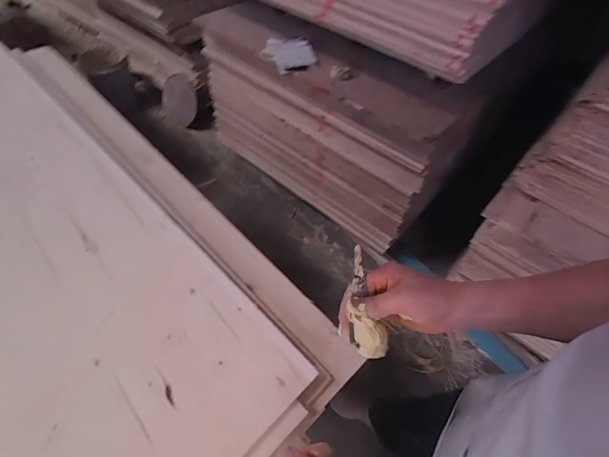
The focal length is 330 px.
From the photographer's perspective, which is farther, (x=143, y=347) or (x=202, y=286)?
(x=202, y=286)

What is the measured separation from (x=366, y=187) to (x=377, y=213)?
0.136m

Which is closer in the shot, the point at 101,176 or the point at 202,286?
the point at 202,286

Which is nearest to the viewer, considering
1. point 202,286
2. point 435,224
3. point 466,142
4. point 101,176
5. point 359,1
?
point 202,286

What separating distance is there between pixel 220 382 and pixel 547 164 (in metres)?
0.947

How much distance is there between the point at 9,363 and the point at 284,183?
1529 mm

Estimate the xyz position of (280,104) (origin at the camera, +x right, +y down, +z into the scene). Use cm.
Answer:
(-10.6, -55.5, 147.8)

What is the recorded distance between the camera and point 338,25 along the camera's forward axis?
104.5 cm

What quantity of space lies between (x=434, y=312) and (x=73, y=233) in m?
0.537

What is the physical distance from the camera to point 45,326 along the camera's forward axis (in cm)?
43.2

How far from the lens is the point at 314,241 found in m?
1.766

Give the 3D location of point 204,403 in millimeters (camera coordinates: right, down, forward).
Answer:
(-116, 204, 384)

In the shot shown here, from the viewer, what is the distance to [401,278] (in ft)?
1.223

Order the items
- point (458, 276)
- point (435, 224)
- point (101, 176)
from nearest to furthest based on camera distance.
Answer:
1. point (101, 176)
2. point (458, 276)
3. point (435, 224)

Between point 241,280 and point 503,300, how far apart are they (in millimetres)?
347

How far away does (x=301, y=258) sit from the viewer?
5.508ft

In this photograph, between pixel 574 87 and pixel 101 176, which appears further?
pixel 574 87

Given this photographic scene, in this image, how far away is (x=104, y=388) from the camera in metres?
0.391

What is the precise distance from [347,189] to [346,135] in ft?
0.937

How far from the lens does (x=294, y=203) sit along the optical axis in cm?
199.7

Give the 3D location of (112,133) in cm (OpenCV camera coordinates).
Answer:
(-41.6, -20.6, 71.4)

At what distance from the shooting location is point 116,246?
51.0cm

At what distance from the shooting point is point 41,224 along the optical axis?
1.718 feet
